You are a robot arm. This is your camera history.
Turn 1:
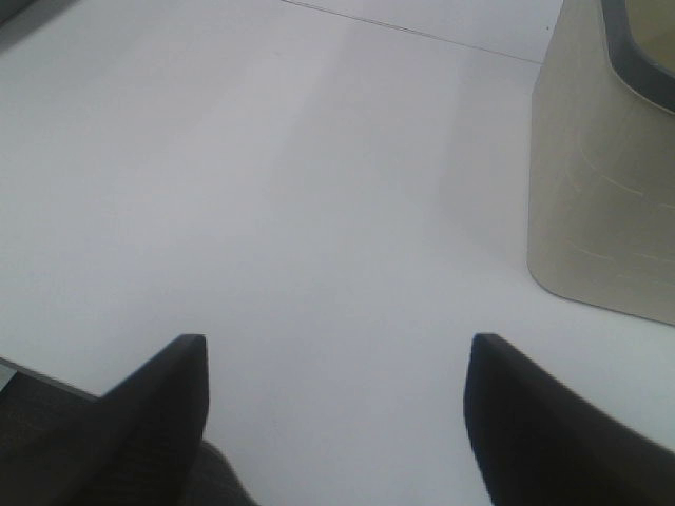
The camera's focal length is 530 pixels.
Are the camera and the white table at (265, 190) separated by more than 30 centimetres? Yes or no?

yes

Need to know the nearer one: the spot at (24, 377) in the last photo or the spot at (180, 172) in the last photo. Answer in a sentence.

Looking at the spot at (24, 377) in the last photo and the spot at (180, 172) in the last photo, what sits nearer the lens is the spot at (24, 377) in the last photo.

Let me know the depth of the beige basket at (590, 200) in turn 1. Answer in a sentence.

Along the camera's viewing axis, the beige basket at (590, 200) in turn 1 is 35.6 centimetres out.

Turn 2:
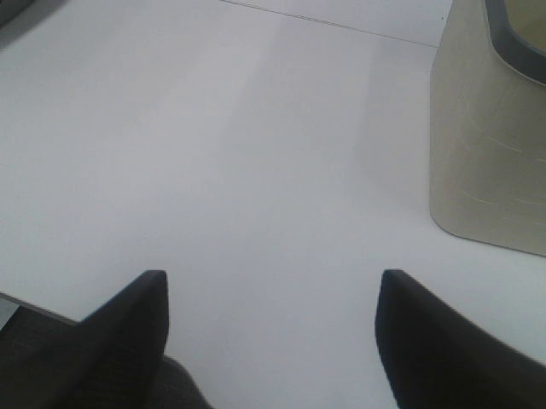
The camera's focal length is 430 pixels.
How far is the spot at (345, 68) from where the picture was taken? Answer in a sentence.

From the viewpoint of this photo, the spot at (345, 68) is 60.9 centimetres away.

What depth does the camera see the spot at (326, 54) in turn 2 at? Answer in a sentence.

The camera is separated from the spot at (326, 54) in turn 2 by 63.0 centimetres.

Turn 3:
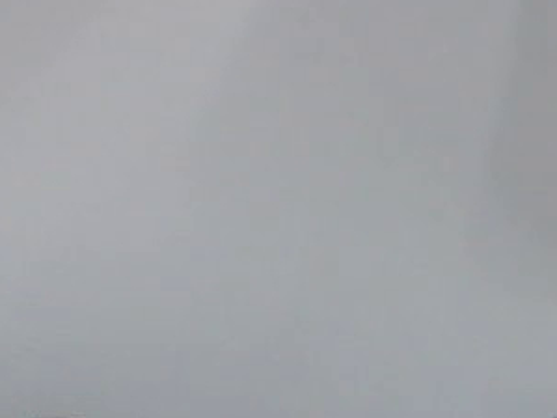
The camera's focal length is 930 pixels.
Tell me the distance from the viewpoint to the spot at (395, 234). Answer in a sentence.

The camera sees the spot at (395, 234) at a depth of 46.4 centimetres.

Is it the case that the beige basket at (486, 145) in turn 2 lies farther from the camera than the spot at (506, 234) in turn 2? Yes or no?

no

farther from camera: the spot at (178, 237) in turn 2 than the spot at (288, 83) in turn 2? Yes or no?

no

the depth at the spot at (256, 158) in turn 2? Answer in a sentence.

The estimated depth of the spot at (256, 158) in turn 2 from the camera is 48.7 centimetres.

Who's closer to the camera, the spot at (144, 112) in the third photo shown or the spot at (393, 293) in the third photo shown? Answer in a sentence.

Of the spot at (144, 112) in the third photo shown and the spot at (393, 293) in the third photo shown, nearest the camera position is the spot at (393, 293) in the third photo shown.

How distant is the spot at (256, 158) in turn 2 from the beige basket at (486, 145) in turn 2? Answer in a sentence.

The beige basket at (486, 145) in turn 2 and the spot at (256, 158) in turn 2 sit about 23.8 centimetres from each other.

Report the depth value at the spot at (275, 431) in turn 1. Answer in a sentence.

The spot at (275, 431) in turn 1 lies at roughly 34.7 centimetres from the camera.

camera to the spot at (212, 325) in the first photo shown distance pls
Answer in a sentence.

The spot at (212, 325) in the first photo shown is at a depth of 39.4 centimetres.

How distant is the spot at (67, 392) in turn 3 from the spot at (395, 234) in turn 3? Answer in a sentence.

The 3D distance between the spot at (395, 234) in turn 3 and the spot at (67, 392) in turn 3 comes to 17.5 centimetres.

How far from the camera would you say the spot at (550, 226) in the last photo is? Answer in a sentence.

The scene depth at the spot at (550, 226) in the last photo is 47.1 centimetres.

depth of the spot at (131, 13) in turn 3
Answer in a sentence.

The camera sees the spot at (131, 13) in turn 3 at a depth of 57.4 centimetres.

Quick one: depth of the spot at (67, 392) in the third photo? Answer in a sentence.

From where the picture was taken, the spot at (67, 392) in the third photo is about 39.9 centimetres away.

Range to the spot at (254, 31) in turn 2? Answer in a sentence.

Seen from the camera, the spot at (254, 31) in turn 2 lies at a depth of 65.8 centimetres.

